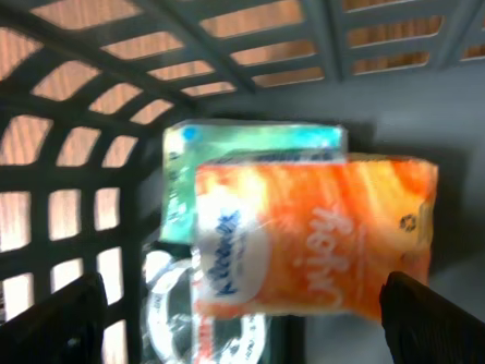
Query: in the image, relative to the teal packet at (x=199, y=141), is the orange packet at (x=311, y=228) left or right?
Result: right
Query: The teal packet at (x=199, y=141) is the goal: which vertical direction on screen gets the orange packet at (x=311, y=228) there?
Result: up
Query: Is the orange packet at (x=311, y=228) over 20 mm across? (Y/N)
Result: Y.
